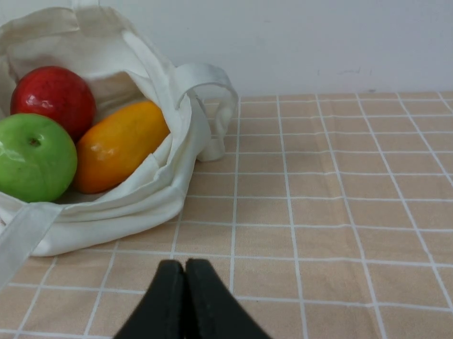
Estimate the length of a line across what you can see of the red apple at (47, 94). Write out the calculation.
True span ≈ 7.8 cm
Edge pixels: (18, 82), (94, 115)
Apparent span = √((94 − 18)² + (115 − 82)²) = 83 px
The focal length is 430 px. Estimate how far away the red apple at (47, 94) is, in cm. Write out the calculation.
Depth = focal length × true span / apparent span = 430 × 7.8 / 83 = 40.4 cm
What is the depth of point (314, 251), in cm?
35.1
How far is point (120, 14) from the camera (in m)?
0.41
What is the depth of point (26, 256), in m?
0.30
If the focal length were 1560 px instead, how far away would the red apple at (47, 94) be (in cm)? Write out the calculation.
Depth = focal length × true span / apparent span = 1560 × 7.8 / 83 = 146.6 cm
